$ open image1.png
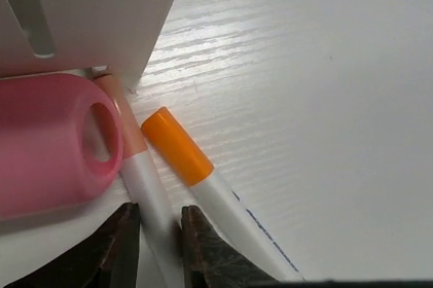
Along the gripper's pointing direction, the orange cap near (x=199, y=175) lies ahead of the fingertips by 1.2 cm.
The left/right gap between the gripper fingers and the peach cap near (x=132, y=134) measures 1.0 cm to the left.
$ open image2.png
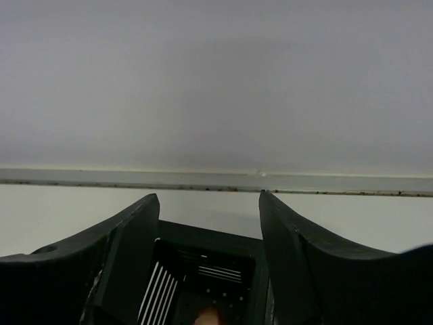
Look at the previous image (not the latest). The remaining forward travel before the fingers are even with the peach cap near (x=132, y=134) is 2.1 cm.
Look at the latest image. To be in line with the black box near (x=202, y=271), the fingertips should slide 0.8 cm to the left.
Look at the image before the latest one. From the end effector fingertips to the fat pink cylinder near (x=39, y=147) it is 5.6 cm.
